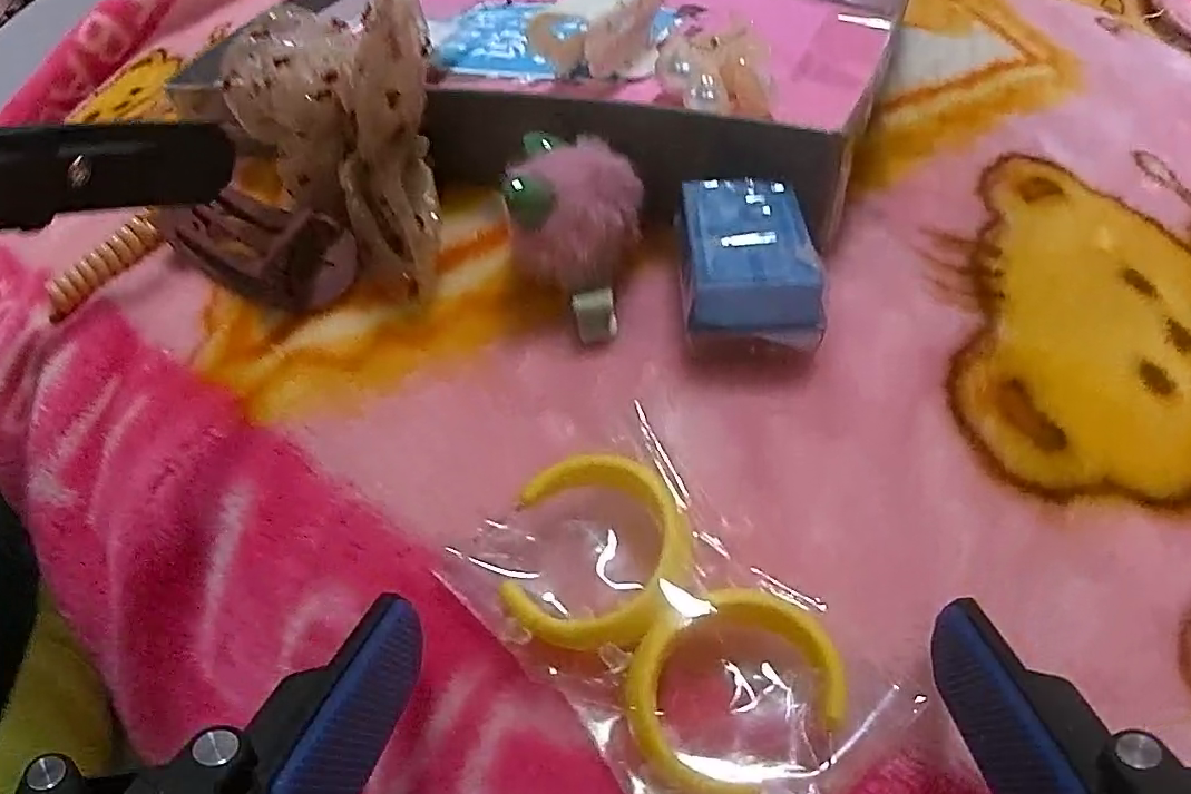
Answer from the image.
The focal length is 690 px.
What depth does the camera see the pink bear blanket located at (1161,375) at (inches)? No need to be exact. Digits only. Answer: 6
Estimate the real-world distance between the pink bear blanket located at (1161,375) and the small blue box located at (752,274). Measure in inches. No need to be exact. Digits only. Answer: 5
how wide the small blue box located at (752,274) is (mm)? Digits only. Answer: 31
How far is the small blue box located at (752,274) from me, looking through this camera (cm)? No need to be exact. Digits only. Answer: 15
